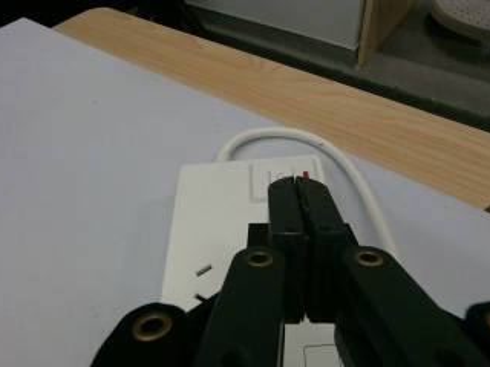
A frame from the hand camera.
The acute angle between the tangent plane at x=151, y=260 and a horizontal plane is 0 deg.
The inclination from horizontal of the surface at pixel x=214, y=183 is 2 deg.
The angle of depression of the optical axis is 50 deg.
